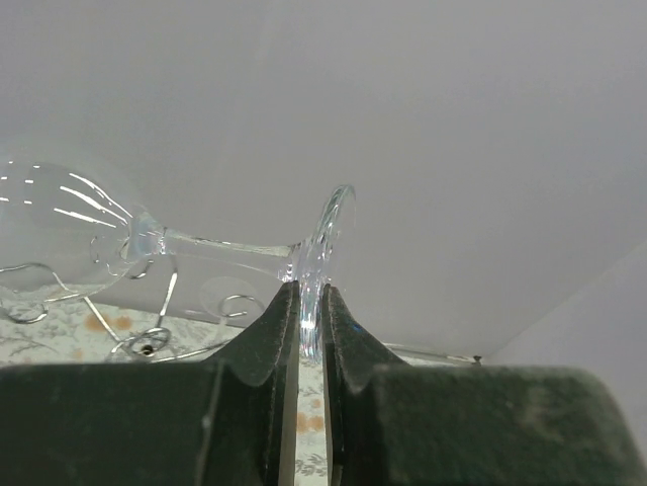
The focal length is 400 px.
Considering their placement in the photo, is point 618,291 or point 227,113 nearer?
point 227,113

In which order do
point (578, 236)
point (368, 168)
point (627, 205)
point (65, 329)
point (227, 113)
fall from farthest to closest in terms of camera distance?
point (578, 236)
point (627, 205)
point (65, 329)
point (368, 168)
point (227, 113)

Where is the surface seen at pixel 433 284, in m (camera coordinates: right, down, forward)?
(0.243, 0.077, 0.819)

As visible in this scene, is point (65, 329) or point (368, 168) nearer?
point (368, 168)

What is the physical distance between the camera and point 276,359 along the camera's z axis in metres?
0.080

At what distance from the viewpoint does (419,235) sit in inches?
28.22

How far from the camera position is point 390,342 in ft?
3.130

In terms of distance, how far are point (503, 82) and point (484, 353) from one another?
2.455 ft

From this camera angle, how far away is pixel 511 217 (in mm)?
710

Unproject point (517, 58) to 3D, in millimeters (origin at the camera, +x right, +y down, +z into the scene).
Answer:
(264, -246, 513)

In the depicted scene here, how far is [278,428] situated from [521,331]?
1.072m

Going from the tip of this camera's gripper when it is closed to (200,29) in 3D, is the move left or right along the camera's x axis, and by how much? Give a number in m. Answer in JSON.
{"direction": "left", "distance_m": 0.130}

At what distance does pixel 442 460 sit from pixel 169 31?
0.523 m

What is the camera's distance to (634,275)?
2.568 feet

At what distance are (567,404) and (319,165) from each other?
0.576m

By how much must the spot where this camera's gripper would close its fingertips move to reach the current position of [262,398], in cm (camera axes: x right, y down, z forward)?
(-0.5, 0.1, -10.0)

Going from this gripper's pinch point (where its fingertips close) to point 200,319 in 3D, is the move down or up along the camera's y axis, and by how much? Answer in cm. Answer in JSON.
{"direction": "down", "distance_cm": 12.4}

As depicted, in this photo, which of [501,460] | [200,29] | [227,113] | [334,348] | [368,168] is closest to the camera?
[501,460]

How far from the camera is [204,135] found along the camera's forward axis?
53.7cm

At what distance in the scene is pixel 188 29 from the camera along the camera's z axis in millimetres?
448

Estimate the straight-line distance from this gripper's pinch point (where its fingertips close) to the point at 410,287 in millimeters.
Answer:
698

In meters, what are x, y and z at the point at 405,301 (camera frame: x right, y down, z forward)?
(0.193, 0.116, 0.848)

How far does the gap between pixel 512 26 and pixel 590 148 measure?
0.265m

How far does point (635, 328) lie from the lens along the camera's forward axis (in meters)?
0.759

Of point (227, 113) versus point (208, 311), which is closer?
point (227, 113)

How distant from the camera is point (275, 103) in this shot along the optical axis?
0.520 metres

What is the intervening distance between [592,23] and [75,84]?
644mm
